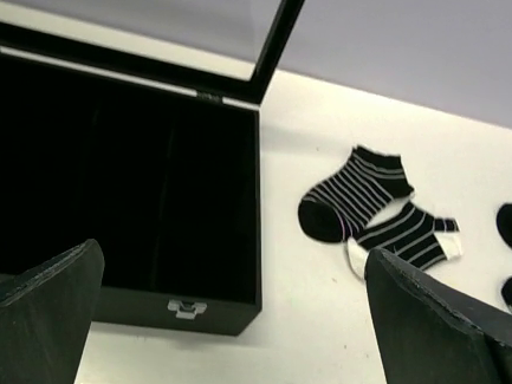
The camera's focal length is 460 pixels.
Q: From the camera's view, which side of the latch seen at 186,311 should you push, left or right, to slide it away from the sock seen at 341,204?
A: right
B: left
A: A
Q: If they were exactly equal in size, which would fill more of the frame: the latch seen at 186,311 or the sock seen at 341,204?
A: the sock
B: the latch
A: B
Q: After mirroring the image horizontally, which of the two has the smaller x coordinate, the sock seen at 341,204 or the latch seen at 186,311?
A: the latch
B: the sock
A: B
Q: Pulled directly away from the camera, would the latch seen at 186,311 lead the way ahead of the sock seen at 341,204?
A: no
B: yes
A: A
